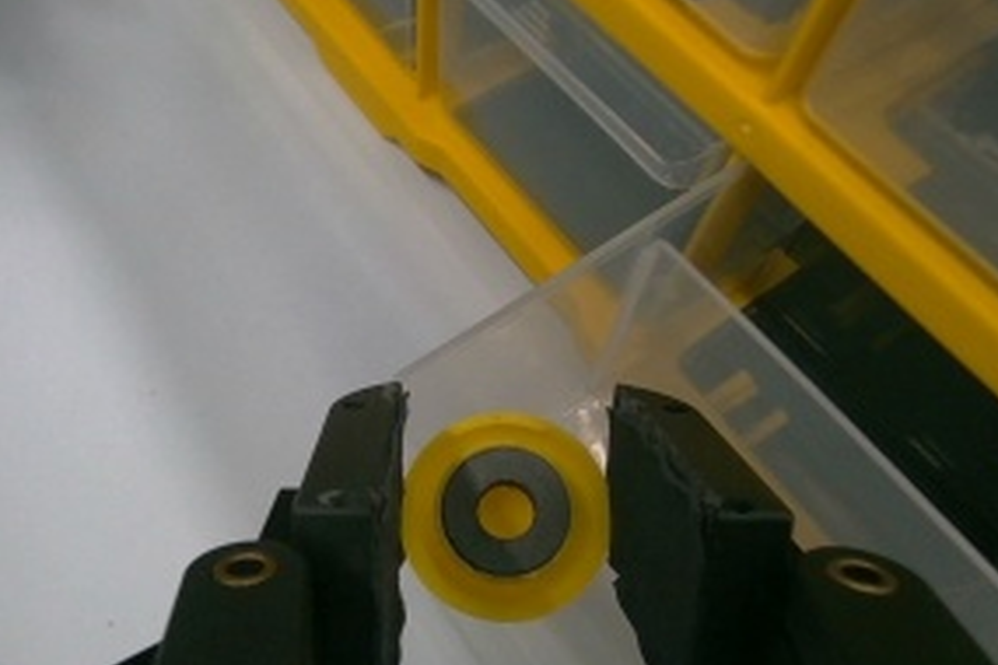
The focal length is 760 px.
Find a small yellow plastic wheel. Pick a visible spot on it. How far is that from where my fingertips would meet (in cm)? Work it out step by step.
Where the fingertips would meet: at (489, 446), depth: about 11.2 cm
Small yellow plastic wheel: at (506, 484), depth: about 8.7 cm
Ahead = object depth - fingertip depth = 8.7 - 11.2 = -2.5 cm
Right of the fingertips: about 0.0 cm
Down from the fingertips: about 0.3 cm
Total distance = sqrt(ahead^2 + right^2 + down^2) = sqrt((-2.5)^2 + 0.0^2 + 0.3^2) = 2.5 cm
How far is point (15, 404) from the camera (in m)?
0.247
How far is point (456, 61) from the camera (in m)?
0.248
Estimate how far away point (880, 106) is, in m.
0.137
